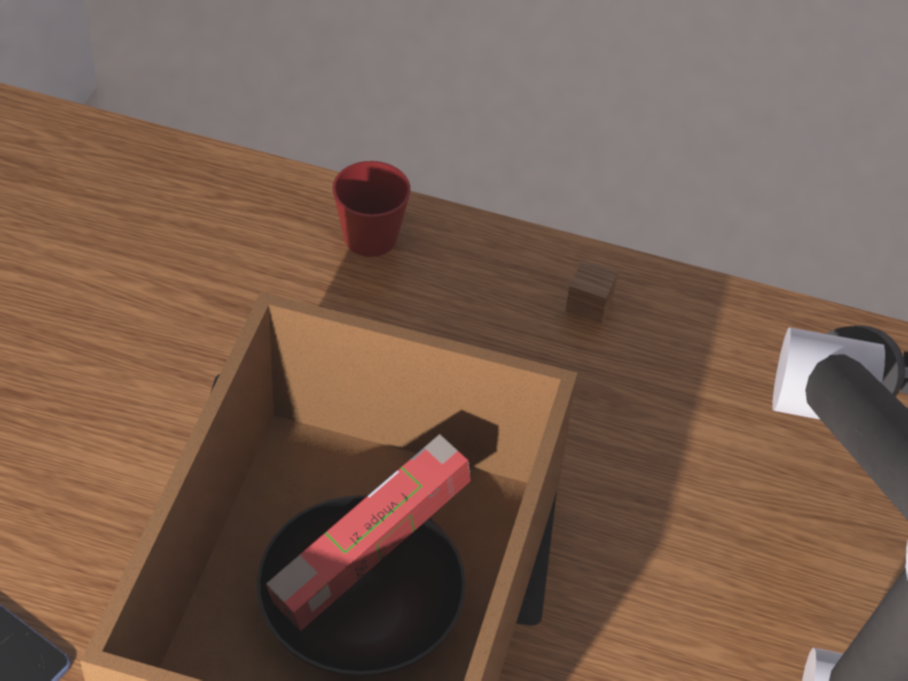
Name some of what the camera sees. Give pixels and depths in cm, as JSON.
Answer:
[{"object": "bowl", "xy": [375, 605], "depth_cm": 156.5}, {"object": "cup", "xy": [371, 198], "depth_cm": 186.1}]

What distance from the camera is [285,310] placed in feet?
5.16

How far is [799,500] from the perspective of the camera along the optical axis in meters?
1.67

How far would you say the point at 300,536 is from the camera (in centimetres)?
157.8

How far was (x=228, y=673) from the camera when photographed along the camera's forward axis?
59.76 inches

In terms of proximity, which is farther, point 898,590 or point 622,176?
point 622,176

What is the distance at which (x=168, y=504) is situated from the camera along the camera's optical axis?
1.43m

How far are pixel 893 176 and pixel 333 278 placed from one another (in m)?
1.58

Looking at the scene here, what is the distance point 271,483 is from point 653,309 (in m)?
0.45

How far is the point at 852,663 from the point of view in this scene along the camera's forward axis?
1.31m

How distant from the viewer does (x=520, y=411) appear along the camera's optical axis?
62.43 inches

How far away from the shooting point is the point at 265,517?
5.329 ft

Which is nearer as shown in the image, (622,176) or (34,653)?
(34,653)

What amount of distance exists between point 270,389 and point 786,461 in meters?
0.51

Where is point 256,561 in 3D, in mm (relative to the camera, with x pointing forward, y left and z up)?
(1593, 182, -204)

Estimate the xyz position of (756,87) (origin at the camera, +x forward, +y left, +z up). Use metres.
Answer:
(3.227, -0.566, 0.473)

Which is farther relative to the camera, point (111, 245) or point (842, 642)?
point (111, 245)

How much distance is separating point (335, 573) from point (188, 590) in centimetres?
14.5
